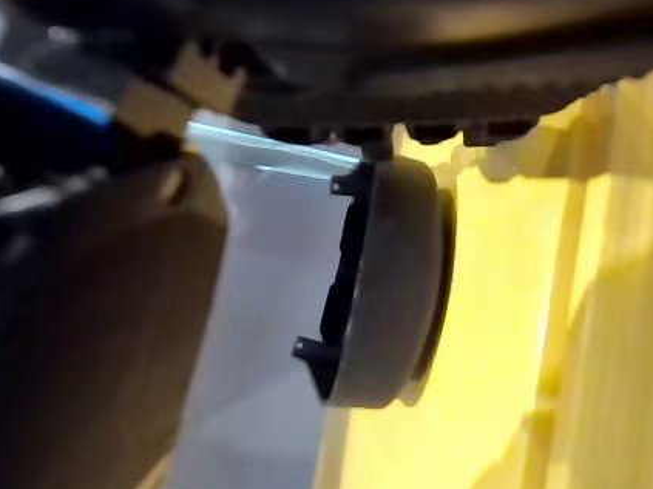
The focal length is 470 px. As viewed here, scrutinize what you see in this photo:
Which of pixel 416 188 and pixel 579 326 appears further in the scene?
pixel 416 188

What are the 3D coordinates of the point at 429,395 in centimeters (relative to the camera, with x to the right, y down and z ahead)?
(4.1, 6.0, 18.5)

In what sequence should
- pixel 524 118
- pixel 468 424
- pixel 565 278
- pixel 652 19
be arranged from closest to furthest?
pixel 652 19 → pixel 524 118 → pixel 565 278 → pixel 468 424

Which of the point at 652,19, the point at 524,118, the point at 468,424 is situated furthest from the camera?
the point at 468,424

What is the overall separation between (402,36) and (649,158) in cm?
8.1

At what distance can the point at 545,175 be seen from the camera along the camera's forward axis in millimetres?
125

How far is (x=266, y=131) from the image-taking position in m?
0.096

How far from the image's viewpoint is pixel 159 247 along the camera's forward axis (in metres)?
0.062

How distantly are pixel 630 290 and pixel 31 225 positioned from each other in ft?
0.348

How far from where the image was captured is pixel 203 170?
68 mm

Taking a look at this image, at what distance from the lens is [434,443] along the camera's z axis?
6.89 inches

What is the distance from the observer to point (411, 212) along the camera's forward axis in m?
0.171

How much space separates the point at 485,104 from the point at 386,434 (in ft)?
0.690

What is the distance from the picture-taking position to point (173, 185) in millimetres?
62

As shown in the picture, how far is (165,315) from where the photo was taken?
0.216ft

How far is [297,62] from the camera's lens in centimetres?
5.8

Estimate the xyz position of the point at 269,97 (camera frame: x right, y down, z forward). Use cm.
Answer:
(-0.9, -2.2, 7.0)

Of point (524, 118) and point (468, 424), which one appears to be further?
point (468, 424)

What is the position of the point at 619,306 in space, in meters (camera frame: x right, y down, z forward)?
(0.061, 0.013, 0.095)

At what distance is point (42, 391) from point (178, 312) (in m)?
0.021

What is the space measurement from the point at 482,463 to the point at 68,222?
0.413 feet

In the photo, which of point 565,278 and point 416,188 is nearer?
point 565,278
